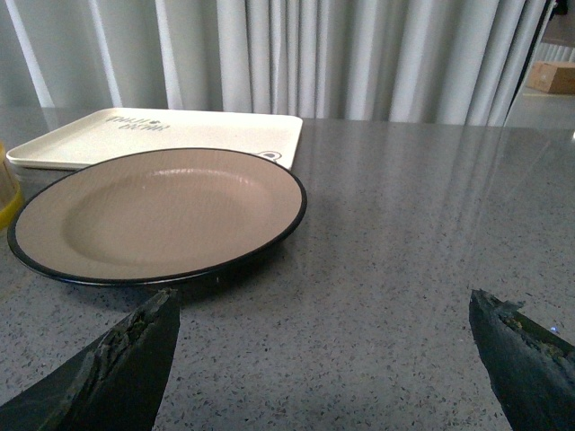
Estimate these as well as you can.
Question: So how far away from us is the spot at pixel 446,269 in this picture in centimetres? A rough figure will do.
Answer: Roughly 30 centimeters.

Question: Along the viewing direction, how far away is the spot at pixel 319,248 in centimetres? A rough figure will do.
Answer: Looks like 32 centimeters.

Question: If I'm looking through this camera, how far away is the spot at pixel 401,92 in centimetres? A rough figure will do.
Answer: Roughly 68 centimeters from the viewpoint.

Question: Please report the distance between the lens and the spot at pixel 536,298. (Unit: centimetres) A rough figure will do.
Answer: I'd say 27 centimeters.

